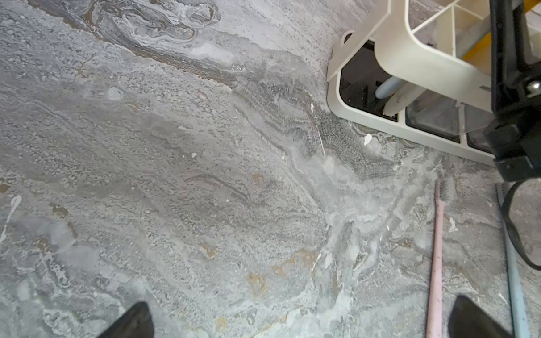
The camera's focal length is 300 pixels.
How far from the spot at pixel (257,331) is the spot at pixel (200,67)?
A) 19 cm
B) 41 cm

A

Need the closer of the spot at pixel (536,162) and the spot at pixel (200,67) to the camera.
A) the spot at pixel (536,162)
B) the spot at pixel (200,67)

A

the depth at the spot at pixel (257,331)?
A) 15 cm
B) 48 cm
C) 23 cm
D) 33 cm

C

